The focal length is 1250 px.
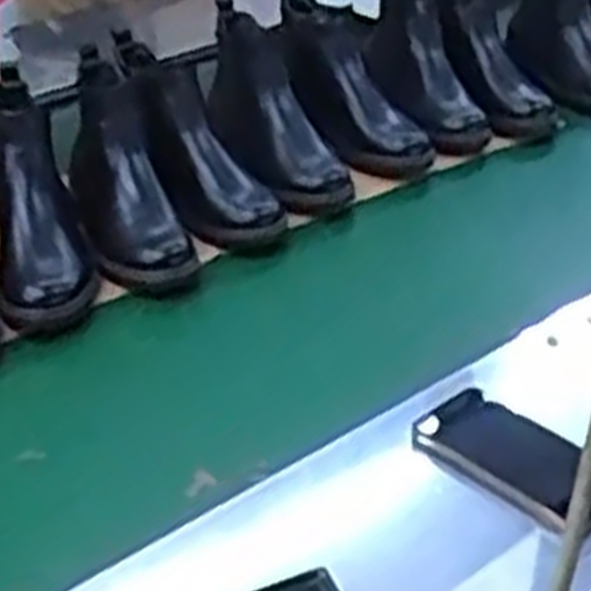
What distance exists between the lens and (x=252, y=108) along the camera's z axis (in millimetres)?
1308

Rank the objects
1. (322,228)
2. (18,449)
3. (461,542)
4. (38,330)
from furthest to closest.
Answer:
(461,542) → (322,228) → (38,330) → (18,449)

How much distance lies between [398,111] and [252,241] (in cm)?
22.7

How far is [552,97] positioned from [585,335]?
413 millimetres

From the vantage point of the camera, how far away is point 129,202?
1.15 m

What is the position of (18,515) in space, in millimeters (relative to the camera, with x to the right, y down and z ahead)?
(-198, 157, 902)

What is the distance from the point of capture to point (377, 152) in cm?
132.7

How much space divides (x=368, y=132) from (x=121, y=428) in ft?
1.52

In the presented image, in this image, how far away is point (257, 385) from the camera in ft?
3.43

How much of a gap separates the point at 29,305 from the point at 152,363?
121mm

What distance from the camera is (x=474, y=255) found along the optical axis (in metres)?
1.20

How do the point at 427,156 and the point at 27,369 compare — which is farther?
the point at 427,156

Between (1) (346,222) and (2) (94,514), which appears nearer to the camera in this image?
(2) (94,514)

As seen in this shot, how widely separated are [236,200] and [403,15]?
1.149 feet

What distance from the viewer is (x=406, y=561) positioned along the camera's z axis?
1.58 meters

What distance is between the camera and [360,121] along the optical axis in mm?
1297

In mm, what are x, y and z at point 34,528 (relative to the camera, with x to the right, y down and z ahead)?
(-184, 164, 890)

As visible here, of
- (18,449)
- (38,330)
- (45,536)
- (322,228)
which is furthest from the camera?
(322,228)

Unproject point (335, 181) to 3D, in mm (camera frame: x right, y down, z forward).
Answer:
(40, -116, 1268)

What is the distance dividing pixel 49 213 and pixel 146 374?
17.1 centimetres

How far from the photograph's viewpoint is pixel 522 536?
1.64 metres

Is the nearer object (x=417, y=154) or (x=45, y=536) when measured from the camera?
(x=45, y=536)

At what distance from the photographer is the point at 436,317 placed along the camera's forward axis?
43.41 inches
